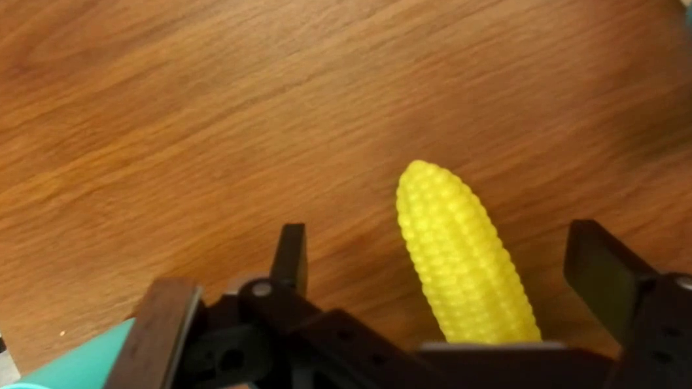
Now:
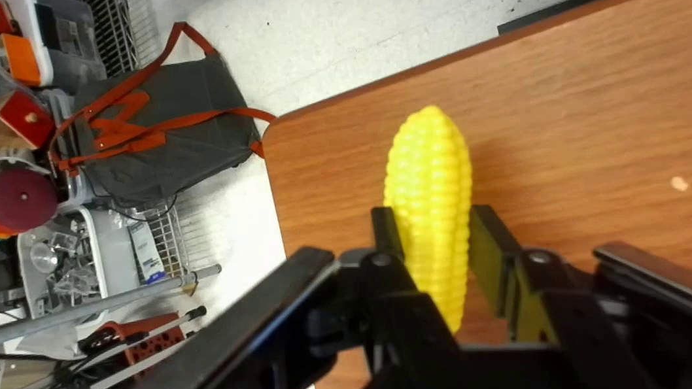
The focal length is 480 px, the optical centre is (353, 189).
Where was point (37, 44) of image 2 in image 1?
out of view
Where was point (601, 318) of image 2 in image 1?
on the gripper
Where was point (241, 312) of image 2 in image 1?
on the gripper
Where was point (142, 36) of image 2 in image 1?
out of view
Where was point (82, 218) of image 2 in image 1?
out of view
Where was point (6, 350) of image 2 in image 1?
out of view
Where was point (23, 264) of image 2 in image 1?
out of view
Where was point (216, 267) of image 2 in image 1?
out of view
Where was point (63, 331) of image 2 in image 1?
out of view
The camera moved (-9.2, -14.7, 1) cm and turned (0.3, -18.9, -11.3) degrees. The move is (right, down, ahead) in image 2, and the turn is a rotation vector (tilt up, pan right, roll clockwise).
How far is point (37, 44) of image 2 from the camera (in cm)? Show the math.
In image 1: out of view, so can't triangulate
Estimated depth ≈ 113.7 cm
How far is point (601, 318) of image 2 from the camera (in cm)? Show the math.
In image 1: it moves with the camera, so can't triangulate
Estimated depth ≈ 9.6 cm
